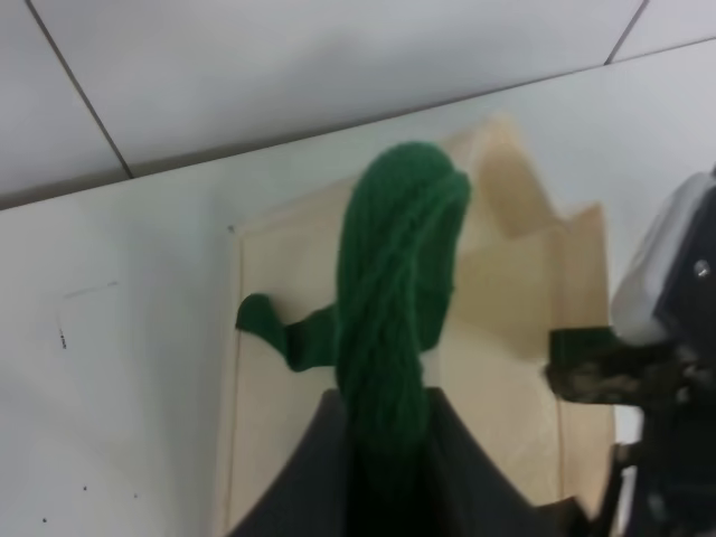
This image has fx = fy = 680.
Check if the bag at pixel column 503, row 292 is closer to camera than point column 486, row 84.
Yes
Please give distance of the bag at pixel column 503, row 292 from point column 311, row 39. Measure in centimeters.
22.5 centimeters
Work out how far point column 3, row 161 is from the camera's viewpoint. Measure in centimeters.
52.7 centimeters
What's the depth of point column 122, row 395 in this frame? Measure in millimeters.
488 millimeters
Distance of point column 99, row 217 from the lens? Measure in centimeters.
52.7 centimeters
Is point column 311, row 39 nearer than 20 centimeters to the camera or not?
No
